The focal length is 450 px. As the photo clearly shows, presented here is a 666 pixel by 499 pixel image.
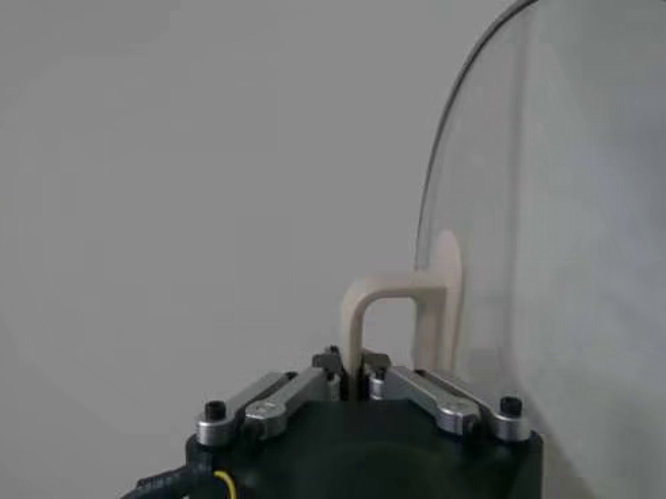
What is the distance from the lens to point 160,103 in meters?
0.42

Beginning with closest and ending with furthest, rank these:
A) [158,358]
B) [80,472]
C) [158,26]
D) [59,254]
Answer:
[158,26]
[59,254]
[158,358]
[80,472]

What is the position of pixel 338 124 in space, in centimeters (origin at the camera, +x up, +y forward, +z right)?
(12.0, 42.9, 0.5)

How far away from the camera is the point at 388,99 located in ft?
1.39

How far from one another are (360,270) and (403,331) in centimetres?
8.6

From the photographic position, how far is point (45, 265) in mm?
459

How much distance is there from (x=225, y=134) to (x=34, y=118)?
18.3 centimetres

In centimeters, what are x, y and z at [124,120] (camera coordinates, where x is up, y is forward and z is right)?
(12.3, 42.1, -20.0)

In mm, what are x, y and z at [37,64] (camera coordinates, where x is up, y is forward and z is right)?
(171, 406, -274)

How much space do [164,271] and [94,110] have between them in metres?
0.17

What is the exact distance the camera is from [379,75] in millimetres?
418

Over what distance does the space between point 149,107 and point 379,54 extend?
22.1cm

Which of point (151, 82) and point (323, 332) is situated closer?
point (151, 82)

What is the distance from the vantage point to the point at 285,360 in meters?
0.50

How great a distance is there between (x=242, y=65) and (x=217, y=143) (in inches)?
2.94

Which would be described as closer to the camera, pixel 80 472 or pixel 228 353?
pixel 228 353

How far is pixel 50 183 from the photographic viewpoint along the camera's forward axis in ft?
1.43

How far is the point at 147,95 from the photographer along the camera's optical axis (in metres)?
0.42

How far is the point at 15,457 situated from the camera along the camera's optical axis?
52.6 cm

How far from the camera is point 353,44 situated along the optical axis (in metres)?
0.41

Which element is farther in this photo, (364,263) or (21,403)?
(21,403)

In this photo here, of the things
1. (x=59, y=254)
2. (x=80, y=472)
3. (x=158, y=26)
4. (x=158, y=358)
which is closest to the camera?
(x=158, y=26)

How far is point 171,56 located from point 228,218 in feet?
0.52
